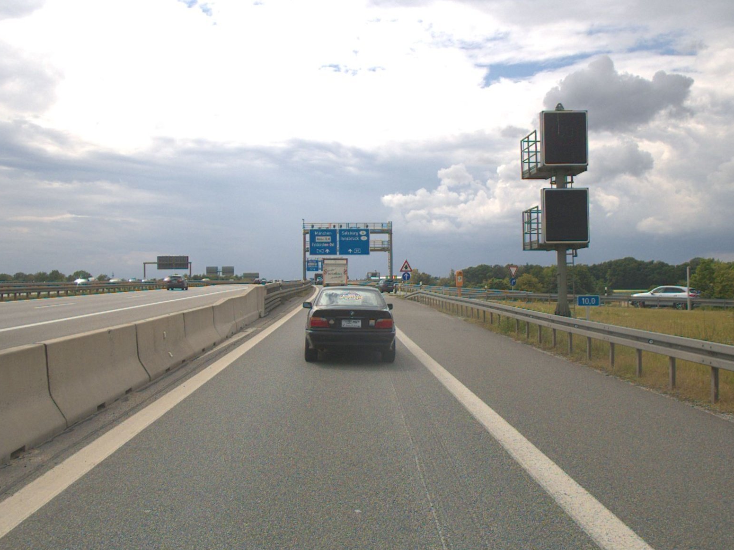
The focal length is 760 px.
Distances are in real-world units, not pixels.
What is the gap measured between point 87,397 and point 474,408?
4.41m

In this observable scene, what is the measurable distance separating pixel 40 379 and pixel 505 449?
14.5 feet

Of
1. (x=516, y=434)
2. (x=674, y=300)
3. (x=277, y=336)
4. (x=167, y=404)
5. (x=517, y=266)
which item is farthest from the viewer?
(x=517, y=266)

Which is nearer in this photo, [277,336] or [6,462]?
[6,462]

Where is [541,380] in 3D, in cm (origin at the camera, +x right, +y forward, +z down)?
(268, 1180, 156)

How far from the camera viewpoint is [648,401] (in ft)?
32.8

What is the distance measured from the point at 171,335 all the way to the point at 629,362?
8.30 metres

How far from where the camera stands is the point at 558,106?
78.4ft

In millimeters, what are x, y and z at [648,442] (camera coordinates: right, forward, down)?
(2681, 7333, 1525)

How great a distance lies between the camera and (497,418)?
847 centimetres

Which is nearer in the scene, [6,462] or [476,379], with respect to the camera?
[6,462]

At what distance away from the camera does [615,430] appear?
26.3 feet

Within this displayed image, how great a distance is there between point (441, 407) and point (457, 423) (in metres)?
0.94

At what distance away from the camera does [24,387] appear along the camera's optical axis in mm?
6927

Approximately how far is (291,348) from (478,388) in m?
6.69

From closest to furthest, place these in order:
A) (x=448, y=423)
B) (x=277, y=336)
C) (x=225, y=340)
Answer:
(x=448, y=423)
(x=225, y=340)
(x=277, y=336)

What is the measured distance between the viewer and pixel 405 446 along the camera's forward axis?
22.8 feet

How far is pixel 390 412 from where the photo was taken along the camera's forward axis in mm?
8790

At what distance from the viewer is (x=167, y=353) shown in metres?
12.6

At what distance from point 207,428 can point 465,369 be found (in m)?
6.38

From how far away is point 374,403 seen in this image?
9377mm

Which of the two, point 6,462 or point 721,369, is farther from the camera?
point 721,369

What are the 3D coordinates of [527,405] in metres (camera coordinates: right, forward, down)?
(1.97, 9.39, 1.53)
